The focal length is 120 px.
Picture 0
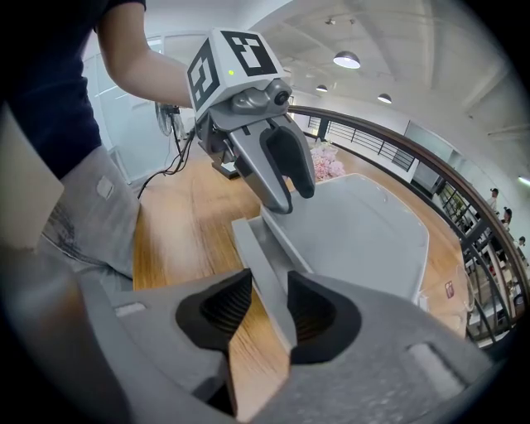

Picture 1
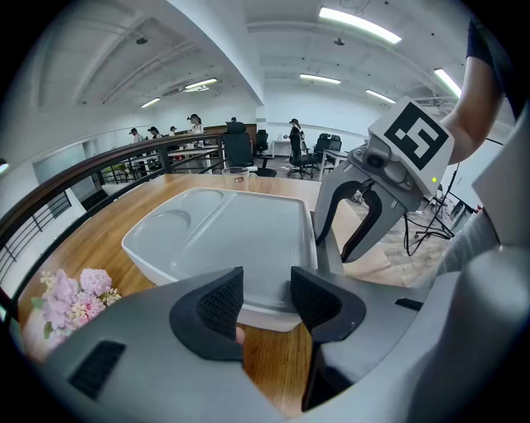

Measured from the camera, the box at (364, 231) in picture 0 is thirteen centimetres away.
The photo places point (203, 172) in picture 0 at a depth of thirty-six centimetres.
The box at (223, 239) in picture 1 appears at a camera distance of fifteen centimetres.
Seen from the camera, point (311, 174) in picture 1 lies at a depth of three hundred twenty centimetres.
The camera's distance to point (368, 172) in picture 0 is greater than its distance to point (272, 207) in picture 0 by thirty-seven centimetres.
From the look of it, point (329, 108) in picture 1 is three hundred eighty-one centimetres from the camera.
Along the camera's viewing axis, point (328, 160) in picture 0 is thirty-five centimetres out.
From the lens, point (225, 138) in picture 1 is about one hundred fifty-five centimetres away.
